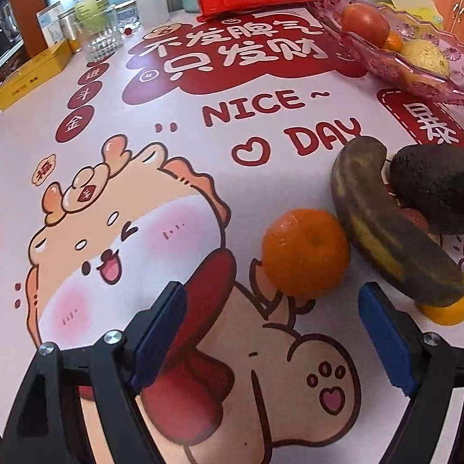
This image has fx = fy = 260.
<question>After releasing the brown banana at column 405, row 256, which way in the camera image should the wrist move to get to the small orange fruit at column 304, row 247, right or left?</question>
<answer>Left</answer>
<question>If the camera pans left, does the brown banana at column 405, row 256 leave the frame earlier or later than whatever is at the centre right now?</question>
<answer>Earlier</answer>
